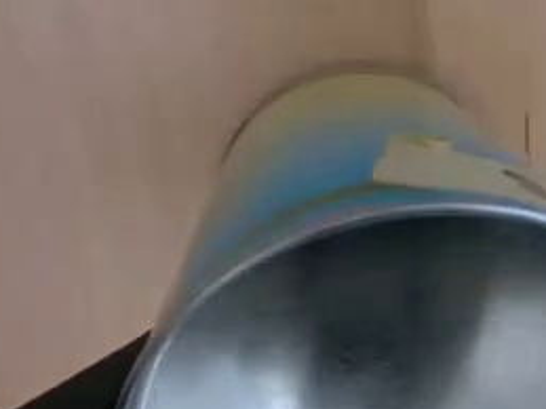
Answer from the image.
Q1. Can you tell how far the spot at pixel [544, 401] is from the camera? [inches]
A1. 3.1 in

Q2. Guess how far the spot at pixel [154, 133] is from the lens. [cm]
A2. 15.8 cm

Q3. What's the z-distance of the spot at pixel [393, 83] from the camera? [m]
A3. 0.146 m

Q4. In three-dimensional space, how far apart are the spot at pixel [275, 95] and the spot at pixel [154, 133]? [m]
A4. 0.028 m

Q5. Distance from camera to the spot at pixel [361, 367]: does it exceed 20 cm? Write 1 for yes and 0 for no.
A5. 0

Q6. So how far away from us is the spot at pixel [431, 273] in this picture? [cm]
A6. 8.0 cm

